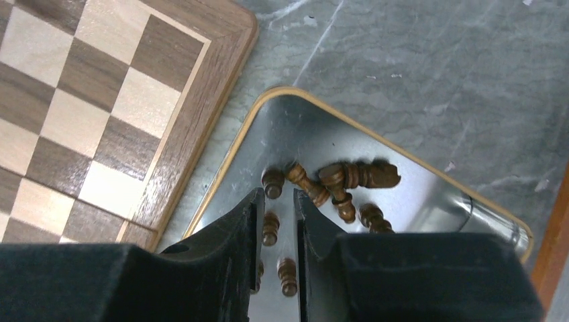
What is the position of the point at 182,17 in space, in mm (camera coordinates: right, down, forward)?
(-58, -76, 155)

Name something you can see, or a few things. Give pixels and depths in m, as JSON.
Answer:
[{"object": "tray", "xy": [429, 194], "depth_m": 0.215}, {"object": "table", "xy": [436, 80], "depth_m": 0.197}]

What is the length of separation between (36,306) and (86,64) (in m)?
0.17

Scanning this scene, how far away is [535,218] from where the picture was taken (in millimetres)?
230

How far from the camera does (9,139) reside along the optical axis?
0.540 ft

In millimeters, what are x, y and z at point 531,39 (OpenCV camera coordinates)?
(162, -81, 194)

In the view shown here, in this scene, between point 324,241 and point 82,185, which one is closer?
point 324,241

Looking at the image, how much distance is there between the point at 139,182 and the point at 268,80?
102mm

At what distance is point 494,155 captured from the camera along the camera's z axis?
0.21m

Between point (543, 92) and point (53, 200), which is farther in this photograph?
point (543, 92)

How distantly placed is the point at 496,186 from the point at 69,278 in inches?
10.37

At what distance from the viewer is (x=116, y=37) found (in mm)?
155

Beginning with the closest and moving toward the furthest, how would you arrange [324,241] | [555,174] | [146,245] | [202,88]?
1. [324,241]
2. [202,88]
3. [146,245]
4. [555,174]

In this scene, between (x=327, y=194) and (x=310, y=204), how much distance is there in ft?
0.25

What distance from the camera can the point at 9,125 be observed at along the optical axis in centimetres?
16.3

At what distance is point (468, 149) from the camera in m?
0.21

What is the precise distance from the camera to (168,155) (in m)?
0.17

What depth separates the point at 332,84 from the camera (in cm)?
19.3
